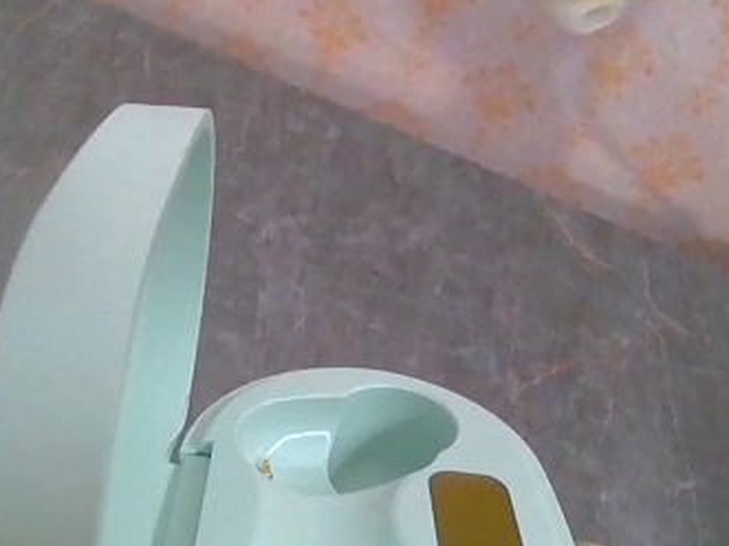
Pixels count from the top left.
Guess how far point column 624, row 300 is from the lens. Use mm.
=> 589 mm
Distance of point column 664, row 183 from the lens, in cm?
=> 68.6 cm
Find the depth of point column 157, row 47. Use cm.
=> 67.2 cm
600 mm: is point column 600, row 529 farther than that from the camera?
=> no
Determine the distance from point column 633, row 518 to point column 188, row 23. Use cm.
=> 54.1 cm
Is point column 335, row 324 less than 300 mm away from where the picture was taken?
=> no
